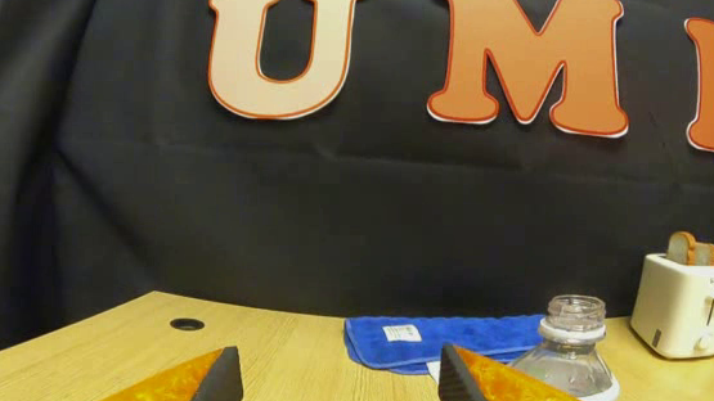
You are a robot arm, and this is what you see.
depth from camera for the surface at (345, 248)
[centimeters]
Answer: Roughly 65.9 centimeters from the viewpoint.
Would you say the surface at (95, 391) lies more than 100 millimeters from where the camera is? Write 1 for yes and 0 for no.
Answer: 1
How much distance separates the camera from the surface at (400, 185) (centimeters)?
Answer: I'd estimate 64.2 centimeters.
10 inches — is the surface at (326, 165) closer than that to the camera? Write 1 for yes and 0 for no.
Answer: 0
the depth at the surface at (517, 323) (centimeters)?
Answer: It's 60.4 centimeters away.
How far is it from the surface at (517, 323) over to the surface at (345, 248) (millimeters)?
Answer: ~316 millimeters
